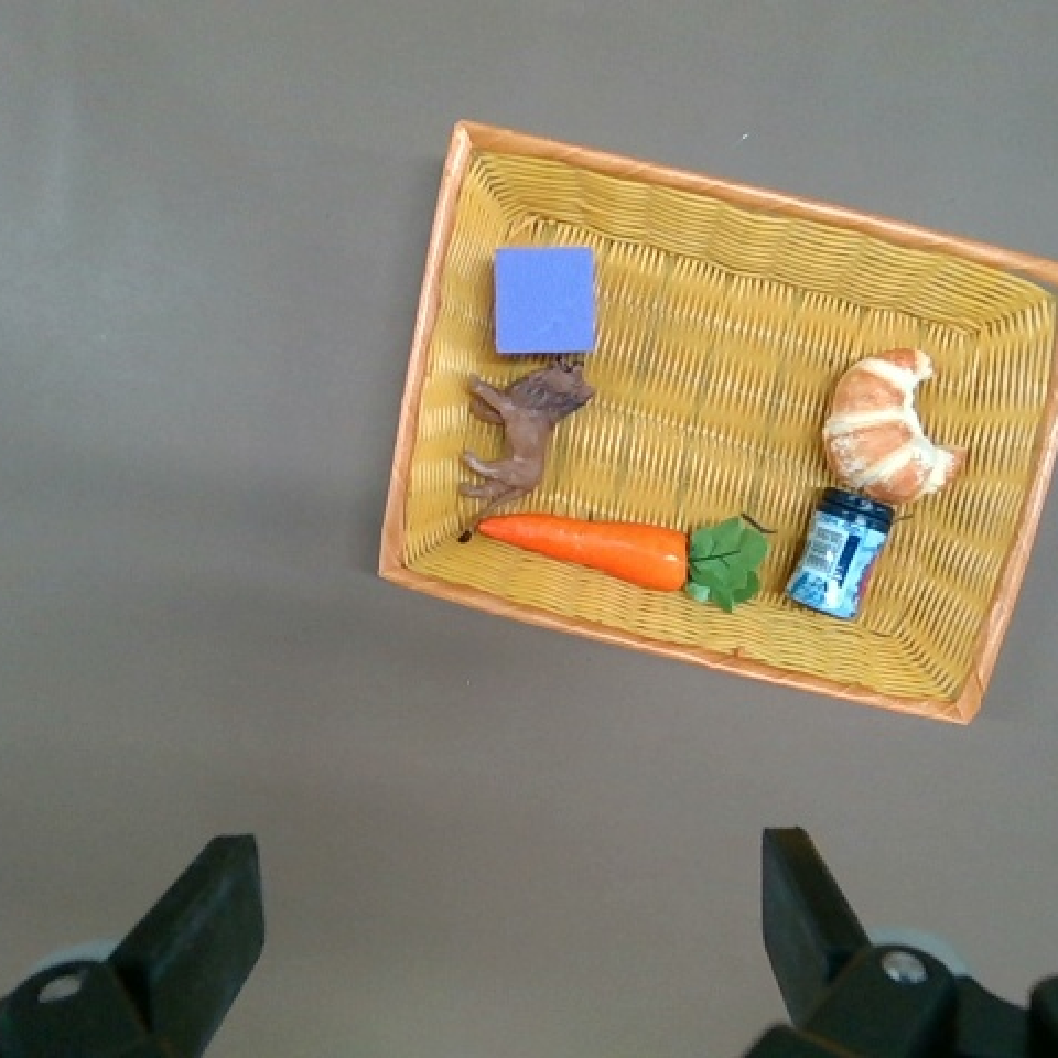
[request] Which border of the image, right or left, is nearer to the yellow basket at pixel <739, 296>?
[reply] right
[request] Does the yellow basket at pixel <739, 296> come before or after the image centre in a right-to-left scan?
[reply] before
